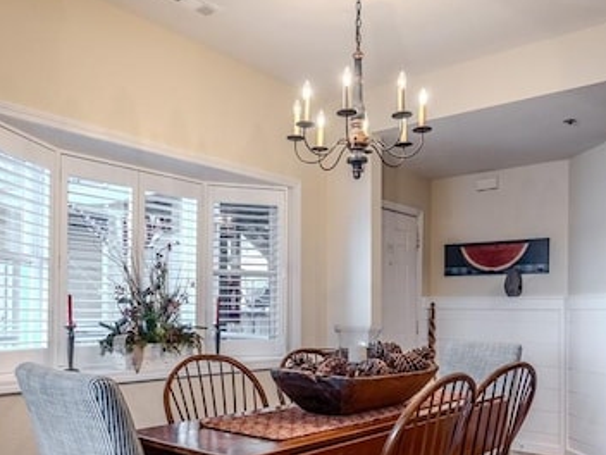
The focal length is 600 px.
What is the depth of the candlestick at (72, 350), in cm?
289.3
